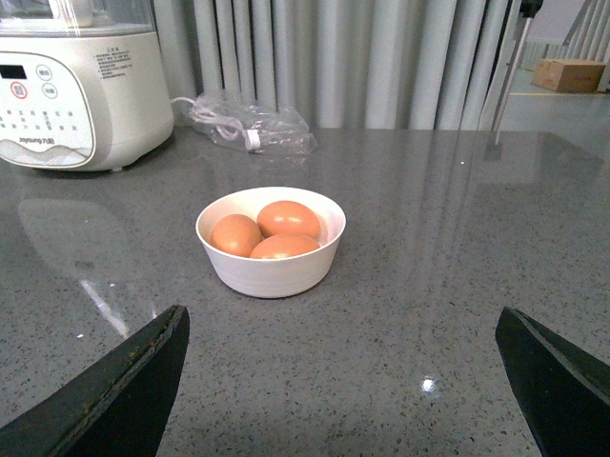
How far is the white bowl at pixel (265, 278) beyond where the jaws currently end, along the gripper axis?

Approximately 14.1 cm

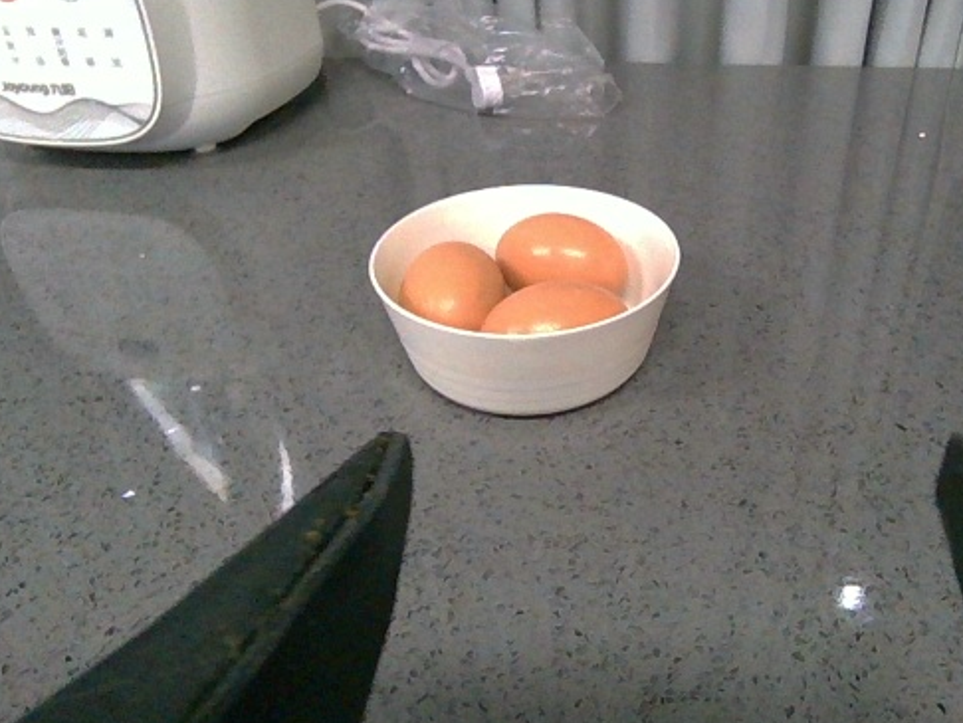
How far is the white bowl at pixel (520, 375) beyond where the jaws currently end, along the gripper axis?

Approximately 14.1 cm

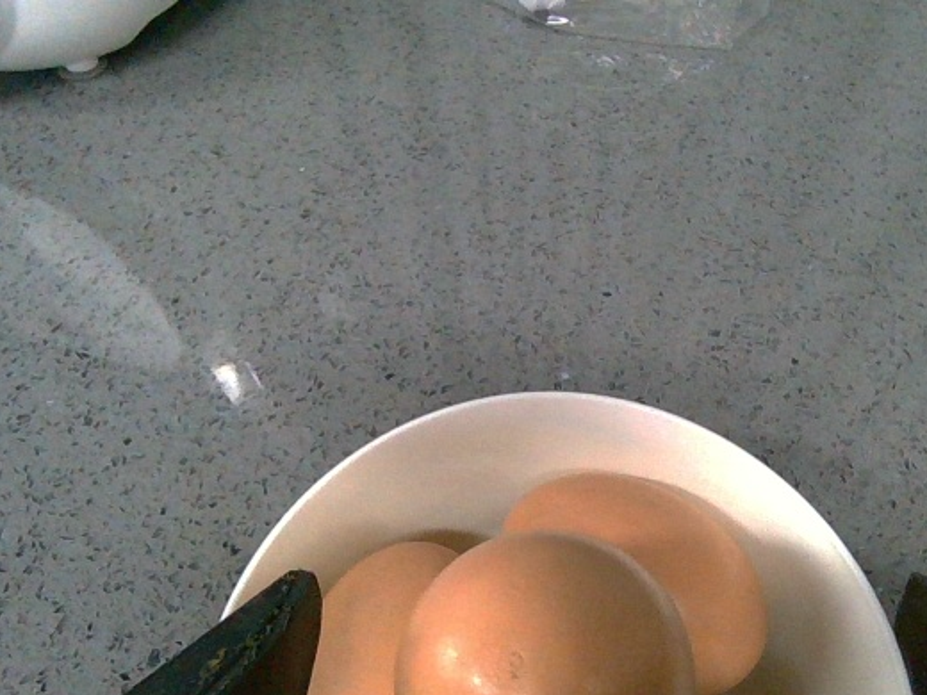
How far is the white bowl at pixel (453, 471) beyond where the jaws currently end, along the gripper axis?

Approximately 4.6 cm

